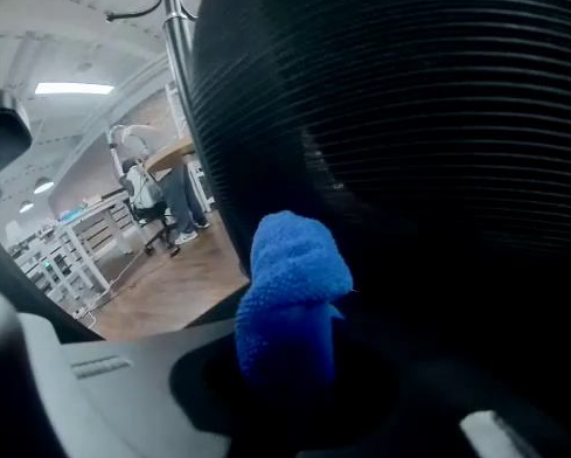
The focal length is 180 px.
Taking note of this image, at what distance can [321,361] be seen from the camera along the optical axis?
0.205 feet

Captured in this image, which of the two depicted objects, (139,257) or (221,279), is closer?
(221,279)

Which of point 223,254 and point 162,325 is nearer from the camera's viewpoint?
point 162,325

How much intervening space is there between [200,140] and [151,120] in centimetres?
379.2

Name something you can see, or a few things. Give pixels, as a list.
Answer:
- blue cloth (290,282)

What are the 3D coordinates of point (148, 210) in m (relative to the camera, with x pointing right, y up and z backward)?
(-1.563, 0.203, -1.737)

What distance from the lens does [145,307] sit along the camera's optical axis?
3.208 ft

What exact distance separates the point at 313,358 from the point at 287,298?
2.8 cm

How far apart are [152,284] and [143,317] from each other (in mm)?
366

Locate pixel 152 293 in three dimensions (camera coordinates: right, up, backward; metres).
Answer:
(-0.992, -0.484, -1.102)

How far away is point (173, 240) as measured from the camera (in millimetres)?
1757

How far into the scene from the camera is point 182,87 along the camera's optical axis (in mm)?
251

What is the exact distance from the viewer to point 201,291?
102.9 cm

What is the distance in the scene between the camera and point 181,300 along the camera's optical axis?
98.1cm

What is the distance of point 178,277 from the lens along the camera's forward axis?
4.023 ft

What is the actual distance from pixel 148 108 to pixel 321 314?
4.19 metres

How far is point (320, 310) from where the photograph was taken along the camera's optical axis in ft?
0.22
